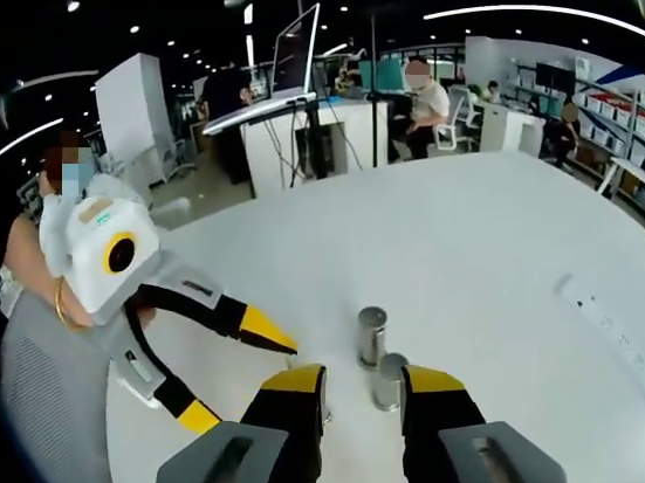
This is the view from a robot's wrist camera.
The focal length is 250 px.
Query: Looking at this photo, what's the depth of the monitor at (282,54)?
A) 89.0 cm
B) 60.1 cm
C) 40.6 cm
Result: B)
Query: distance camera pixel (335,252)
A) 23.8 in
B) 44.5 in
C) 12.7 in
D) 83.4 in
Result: C)
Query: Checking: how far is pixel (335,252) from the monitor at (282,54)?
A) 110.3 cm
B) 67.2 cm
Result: B)
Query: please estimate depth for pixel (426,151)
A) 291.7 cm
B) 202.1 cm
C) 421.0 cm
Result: B)
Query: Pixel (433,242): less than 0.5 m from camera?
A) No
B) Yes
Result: B)
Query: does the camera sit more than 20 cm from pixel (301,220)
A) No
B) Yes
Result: B)
